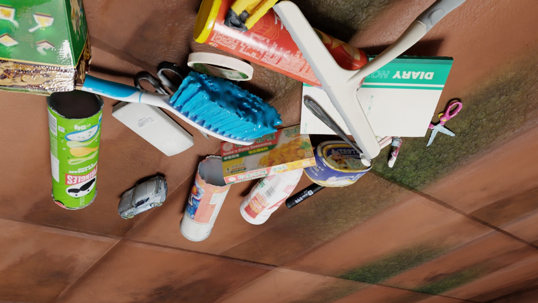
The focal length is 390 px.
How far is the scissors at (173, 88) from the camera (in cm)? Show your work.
Opposite edges: (134, 82), (209, 137)
Actual span across the line of sight ≈ 14.3 cm
Span in pixels = √((209 − 134)² + (137 − 82)²) = 93 px
Depth = focal length × actual span / span in pixels = 390 × 14.3 / 93 = 60.0 cm
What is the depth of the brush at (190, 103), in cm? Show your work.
Opposite edges: (87, 74), (261, 136)
Actual span across the line of sight ≈ 25.3 cm
Span in pixels = √((261 − 87)² + (136 − 74)²) = 185 px
Depth = focal length × actual span / span in pixels = 390 × 25.3 / 185 = 53.3 cm
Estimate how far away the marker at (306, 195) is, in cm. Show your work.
Opposite edges: (285, 205), (320, 185)
Actual span across the line of sight ≈ 8.7 cm
Span in pixels = √((320 − 285)² + (205 − 185)²) = 40 px
Depth = focal length × actual span / span in pixels = 390 × 8.7 / 40 = 84.8 cm
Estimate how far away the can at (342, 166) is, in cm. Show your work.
Opposite edges: (315, 148), (355, 182)
Actual span across the line of sight ≈ 9.6 cm
Span in pixels = √((355 − 315)² + (182 − 148)²) = 52 px
Depth = focal length × actual span / span in pixels = 390 × 9.6 / 52 = 72.0 cm
